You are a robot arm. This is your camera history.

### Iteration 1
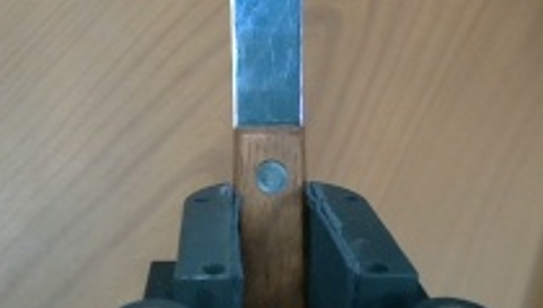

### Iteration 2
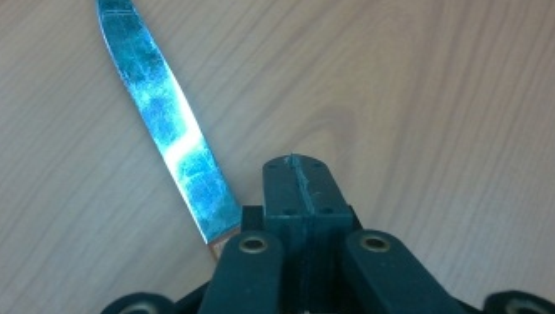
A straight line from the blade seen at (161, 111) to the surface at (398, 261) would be 3.5 in long.
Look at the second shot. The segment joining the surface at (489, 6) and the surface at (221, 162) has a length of 5.4 in.
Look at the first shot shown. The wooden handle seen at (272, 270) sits 3.8 in from the camera.
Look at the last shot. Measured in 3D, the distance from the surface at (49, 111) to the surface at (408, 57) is 5.3 in.
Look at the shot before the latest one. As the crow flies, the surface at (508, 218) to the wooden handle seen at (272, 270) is 6.2 in.
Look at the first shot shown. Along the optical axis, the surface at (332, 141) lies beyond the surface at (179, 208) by 1.3 in.
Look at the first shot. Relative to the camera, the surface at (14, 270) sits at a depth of 6.2 in.
